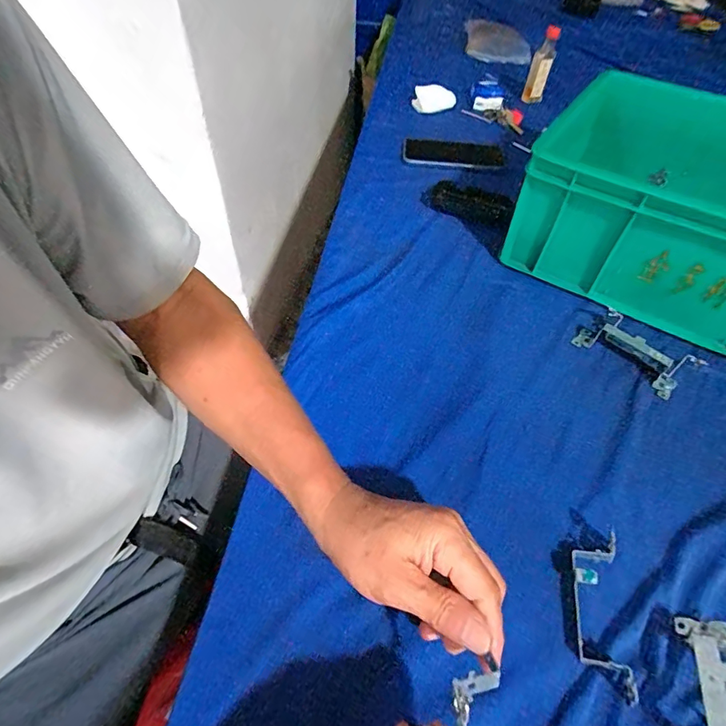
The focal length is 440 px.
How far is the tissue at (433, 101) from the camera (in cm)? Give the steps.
Edge pixels: (411, 102), (456, 97)
Physical size ≈ 8.3 cm
Apparent size = √((456 - 411)² + (102 - 97)²) = 45 px
Depth = focal length · physical size / apparent size = 440 · 8.3 / 45 = 81.2 cm
